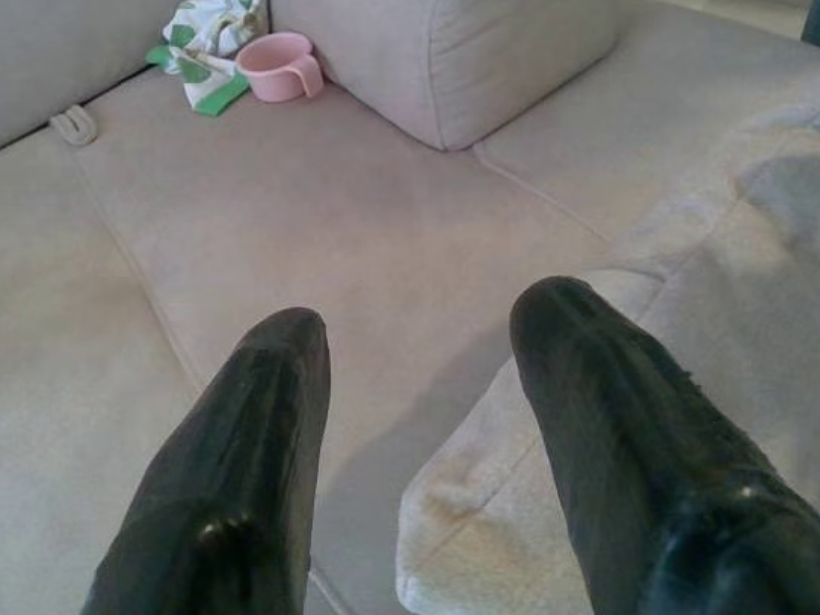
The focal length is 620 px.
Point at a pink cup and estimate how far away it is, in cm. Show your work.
Location: (280, 67)
Edge pixels: (250, 80), (313, 57)
Size in pixels = sqrt((313 - 250)^2 + (80 - 57)^2) = 67 px
True size ≈ 6.4 cm
Distance from the camera = focal length * true size / size in pixels = 620 * 6.4 / 67 = 59.2 cm
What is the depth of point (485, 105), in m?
0.49
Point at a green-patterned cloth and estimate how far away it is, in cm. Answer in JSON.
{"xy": [213, 24], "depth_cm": 68.0}
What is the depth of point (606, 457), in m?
0.07
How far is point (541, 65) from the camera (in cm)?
50.0
